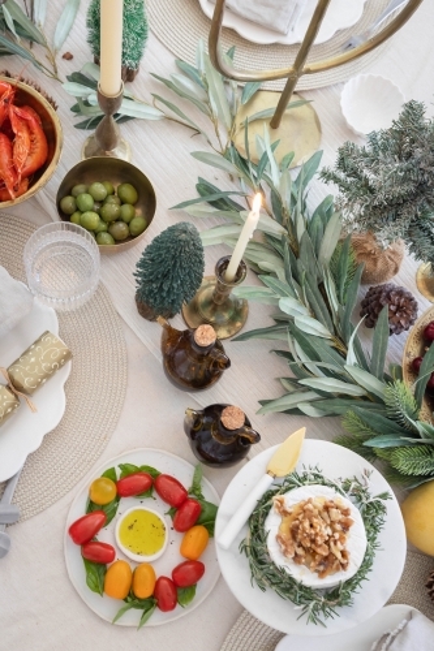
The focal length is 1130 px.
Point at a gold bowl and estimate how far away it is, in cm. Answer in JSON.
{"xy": [115, 179], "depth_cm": 138.1}
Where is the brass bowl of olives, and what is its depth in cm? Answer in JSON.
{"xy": [108, 202], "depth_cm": 135.3}
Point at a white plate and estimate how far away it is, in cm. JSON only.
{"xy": [271, 599], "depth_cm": 122.1}
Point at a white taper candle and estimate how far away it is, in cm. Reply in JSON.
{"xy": [244, 240], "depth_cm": 118.0}
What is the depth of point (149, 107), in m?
1.419
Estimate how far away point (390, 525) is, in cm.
124.9
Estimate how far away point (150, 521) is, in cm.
130.0
